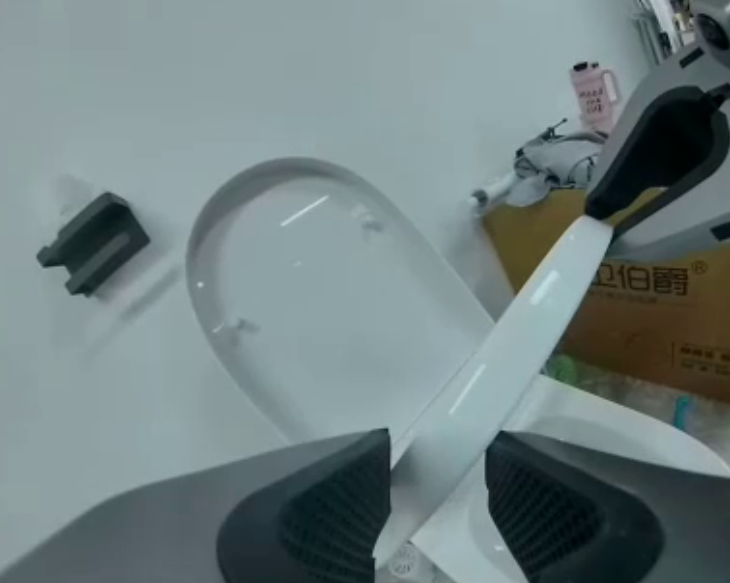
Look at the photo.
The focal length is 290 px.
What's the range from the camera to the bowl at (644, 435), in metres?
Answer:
0.268 m
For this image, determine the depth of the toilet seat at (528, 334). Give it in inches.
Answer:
3.8 in
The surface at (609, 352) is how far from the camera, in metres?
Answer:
0.682 m
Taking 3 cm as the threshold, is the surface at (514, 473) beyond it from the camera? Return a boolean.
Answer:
True
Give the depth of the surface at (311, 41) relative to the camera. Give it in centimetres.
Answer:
57.3 cm
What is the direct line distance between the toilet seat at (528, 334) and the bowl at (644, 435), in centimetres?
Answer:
41.9 cm
